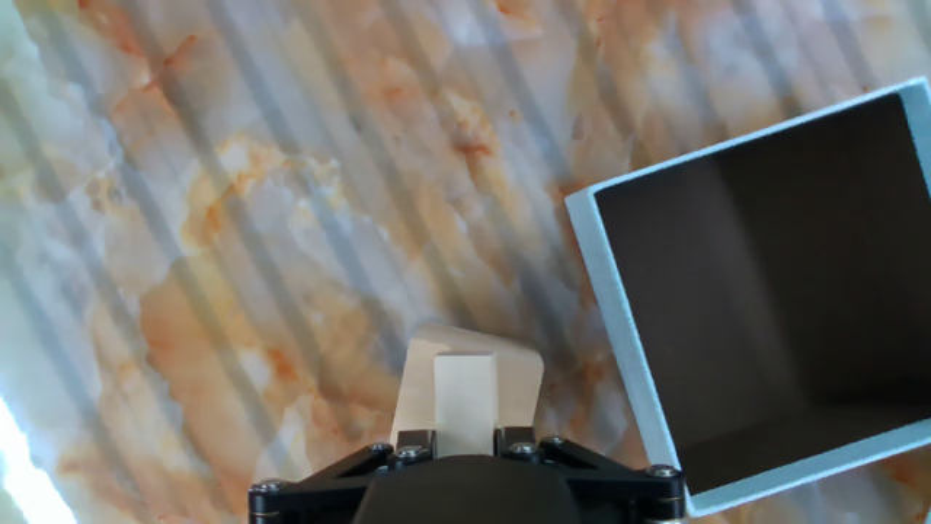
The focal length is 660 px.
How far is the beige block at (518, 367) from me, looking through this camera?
around 283 millimeters
